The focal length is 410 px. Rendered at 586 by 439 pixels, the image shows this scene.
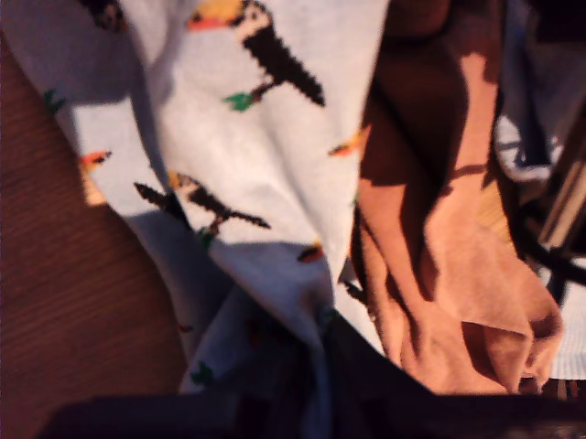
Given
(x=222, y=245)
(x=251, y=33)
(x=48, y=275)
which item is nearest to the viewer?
(x=251, y=33)

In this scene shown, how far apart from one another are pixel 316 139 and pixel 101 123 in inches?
2.29

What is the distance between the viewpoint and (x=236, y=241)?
10.3 cm

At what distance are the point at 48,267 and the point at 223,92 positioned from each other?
8.0cm

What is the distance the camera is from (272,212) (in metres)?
0.100

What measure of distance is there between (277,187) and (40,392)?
3.72 inches

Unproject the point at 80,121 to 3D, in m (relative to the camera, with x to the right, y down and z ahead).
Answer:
(-0.057, -0.027, 0.108)

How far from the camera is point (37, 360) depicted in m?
0.121

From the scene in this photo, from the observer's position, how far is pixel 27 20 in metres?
0.102

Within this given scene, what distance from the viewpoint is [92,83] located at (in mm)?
106

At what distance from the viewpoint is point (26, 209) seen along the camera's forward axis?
120 millimetres

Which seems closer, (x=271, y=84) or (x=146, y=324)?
(x=271, y=84)

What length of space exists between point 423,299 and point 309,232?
9.0cm

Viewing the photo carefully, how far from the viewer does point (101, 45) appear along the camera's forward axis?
104 millimetres

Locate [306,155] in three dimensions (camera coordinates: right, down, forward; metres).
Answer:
(0.002, -0.016, 0.095)

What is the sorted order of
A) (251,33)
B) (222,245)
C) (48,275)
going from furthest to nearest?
(48,275)
(222,245)
(251,33)

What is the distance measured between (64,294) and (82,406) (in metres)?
0.079

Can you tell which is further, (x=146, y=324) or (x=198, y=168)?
(x=146, y=324)

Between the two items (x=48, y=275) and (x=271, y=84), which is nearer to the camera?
(x=271, y=84)

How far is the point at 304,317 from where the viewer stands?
4.05 inches

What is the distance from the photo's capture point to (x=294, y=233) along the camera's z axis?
10.3 centimetres

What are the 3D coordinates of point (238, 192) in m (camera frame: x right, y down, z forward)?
(-0.014, -0.008, 0.098)

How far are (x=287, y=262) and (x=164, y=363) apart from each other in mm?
68
